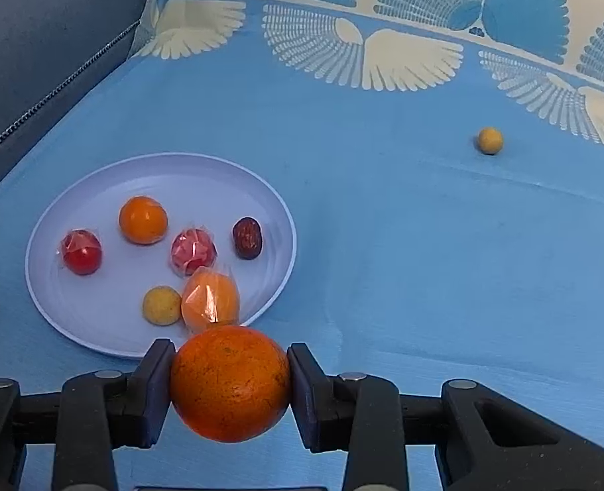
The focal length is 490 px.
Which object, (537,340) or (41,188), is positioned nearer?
(537,340)

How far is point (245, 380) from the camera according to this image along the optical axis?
0.12 m

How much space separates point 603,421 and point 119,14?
26.68 inches

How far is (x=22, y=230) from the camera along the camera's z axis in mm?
363

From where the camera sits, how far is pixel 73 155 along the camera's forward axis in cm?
43.5

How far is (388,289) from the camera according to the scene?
0.36 meters

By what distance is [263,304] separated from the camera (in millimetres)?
322

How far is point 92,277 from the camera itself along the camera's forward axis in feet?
1.13

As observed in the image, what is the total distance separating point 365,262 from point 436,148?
0.18 metres

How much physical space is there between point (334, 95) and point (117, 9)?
0.30m

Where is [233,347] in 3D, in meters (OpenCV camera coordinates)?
(-0.017, 0.026, 0.126)

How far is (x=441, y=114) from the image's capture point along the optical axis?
530 millimetres

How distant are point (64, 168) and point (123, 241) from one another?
11.8cm

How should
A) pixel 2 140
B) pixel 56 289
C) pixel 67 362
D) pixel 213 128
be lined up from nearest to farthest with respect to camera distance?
pixel 67 362 < pixel 56 289 < pixel 2 140 < pixel 213 128

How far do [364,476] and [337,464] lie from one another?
0.733 feet

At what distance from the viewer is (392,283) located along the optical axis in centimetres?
36.7

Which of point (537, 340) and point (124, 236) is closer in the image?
point (537, 340)

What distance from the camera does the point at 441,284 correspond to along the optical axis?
0.37 meters

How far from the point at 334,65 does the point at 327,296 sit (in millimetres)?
351

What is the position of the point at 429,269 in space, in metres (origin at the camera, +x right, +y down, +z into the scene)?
(0.100, 0.019, 0.379)

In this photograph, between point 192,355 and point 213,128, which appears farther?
point 213,128

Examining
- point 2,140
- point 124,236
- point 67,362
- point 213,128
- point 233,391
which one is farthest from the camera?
point 213,128

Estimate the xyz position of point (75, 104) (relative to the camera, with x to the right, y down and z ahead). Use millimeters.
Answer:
(-257, -165, 513)
